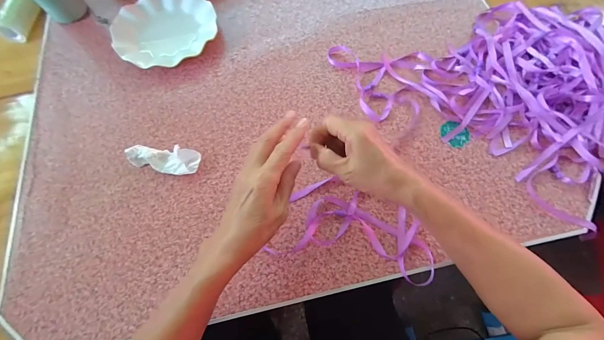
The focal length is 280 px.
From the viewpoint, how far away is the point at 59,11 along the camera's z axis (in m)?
0.507

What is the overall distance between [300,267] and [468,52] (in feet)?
1.489

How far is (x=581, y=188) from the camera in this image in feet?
1.289

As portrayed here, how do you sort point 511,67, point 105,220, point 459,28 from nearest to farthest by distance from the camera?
point 105,220, point 511,67, point 459,28

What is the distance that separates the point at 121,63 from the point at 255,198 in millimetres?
399

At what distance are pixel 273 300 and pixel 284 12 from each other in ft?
1.639

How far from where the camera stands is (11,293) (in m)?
0.374

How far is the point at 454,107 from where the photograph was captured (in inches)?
17.47

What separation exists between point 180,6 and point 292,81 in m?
0.270

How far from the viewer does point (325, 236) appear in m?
0.391

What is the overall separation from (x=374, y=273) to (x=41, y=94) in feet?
1.959

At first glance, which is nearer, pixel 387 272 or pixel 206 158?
pixel 387 272

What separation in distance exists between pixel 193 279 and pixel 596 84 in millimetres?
617

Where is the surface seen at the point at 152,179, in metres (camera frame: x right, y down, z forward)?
(-0.222, 0.014, 0.427)

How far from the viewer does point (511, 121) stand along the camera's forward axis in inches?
17.08

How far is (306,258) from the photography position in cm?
38.1

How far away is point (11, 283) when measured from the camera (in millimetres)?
376

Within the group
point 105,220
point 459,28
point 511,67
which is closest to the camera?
point 105,220

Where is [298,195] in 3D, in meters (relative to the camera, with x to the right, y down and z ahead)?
(-0.004, 0.036, 0.411)

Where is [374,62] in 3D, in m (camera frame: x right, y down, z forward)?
(0.127, -0.186, 0.484)

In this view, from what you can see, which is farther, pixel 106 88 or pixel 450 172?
pixel 106 88

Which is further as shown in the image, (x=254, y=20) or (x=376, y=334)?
(x=254, y=20)

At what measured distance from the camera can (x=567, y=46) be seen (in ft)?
1.456
